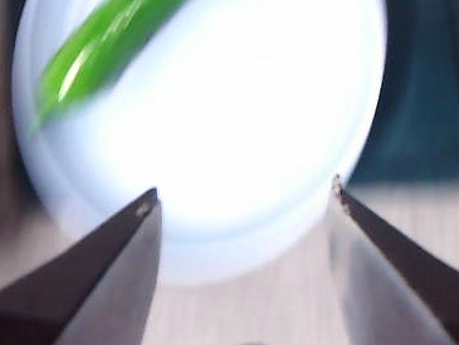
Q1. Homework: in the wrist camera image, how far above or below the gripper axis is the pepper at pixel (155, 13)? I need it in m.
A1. In the tool frame, the up-or-down offset from the tool line to the pepper at pixel (155, 13) is 0.009m up.

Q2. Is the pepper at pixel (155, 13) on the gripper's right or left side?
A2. The pepper at pixel (155, 13) lies to the gripper's left.

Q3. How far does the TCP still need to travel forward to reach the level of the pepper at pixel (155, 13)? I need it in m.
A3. Counting only the direction the gripper points, the pepper at pixel (155, 13) is ahead of the jaw tips by 0.156m.

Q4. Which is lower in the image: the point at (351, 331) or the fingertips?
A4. The point at (351, 331) is lower in the image.

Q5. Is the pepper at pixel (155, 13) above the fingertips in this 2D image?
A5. Yes.

